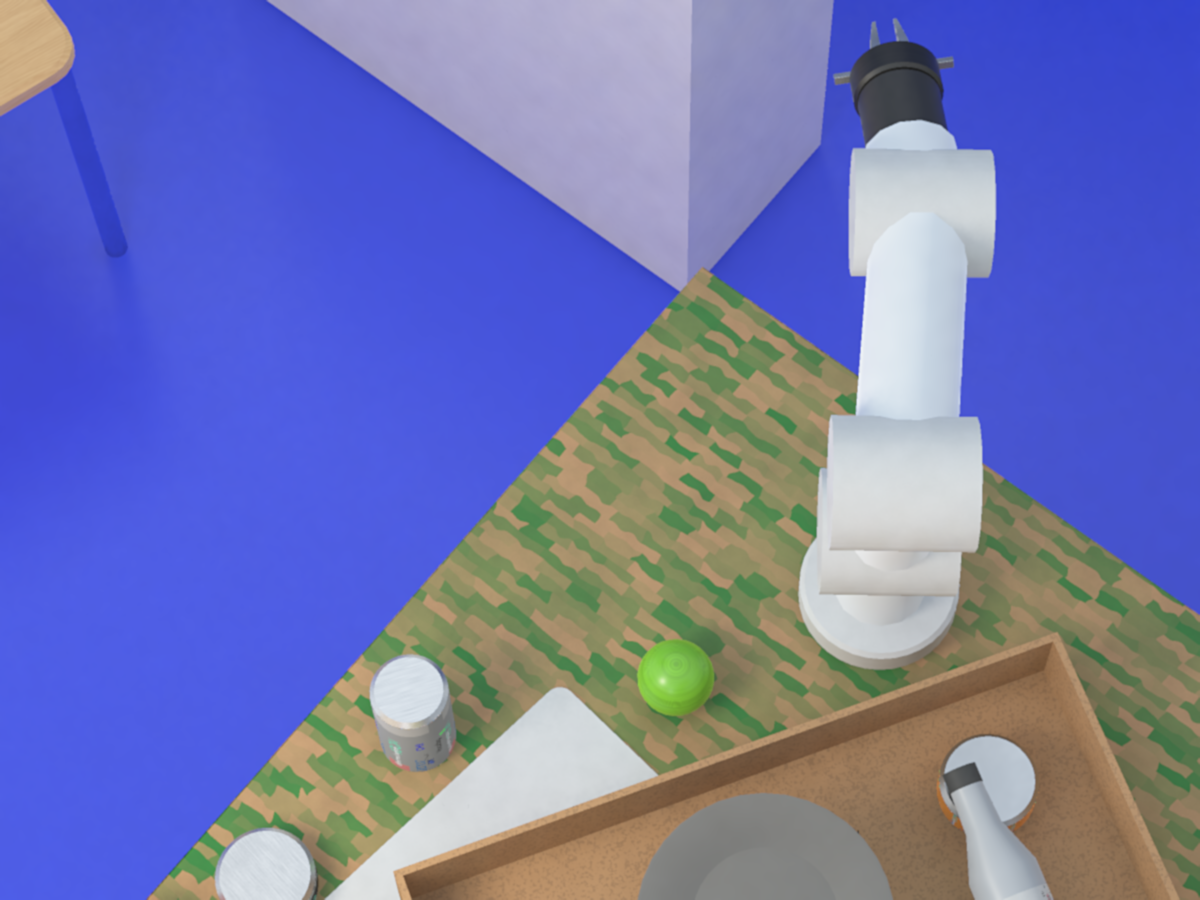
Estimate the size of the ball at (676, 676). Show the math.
Physical size: about 6.5 cm
Endpoints: (676, 639), (676, 715)
Apparent size = 715 - 639 = 76 px
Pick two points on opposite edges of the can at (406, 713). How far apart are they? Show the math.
Physical size: about 6.4 cm
Endpoints: (375, 720), (451, 705)
Apparent size = sqrt((451 - 375)^2 + (720 - 705)^2) = 77 px
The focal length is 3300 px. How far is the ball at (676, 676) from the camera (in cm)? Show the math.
Distance from the camera = focal length * physical size / apparent size = 3300 * 6.5 / 76 = 282.2 cm
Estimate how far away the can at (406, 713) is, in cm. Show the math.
Distance from the camera = focal length * physical size / apparent size = 3300 * 6.4 / 77 = 274.3 cm
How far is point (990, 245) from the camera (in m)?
2.72
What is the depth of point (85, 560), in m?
3.85
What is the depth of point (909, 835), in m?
2.82
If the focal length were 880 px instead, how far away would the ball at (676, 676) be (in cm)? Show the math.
Distance from the camera = focal length * physical size / apparent size = 880 * 6.5 / 76 = 75.3 cm
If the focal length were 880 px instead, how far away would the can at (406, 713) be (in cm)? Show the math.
Distance from the camera = focal length * physical size / apparent size = 880 * 6.4 / 77 = 73.1 cm
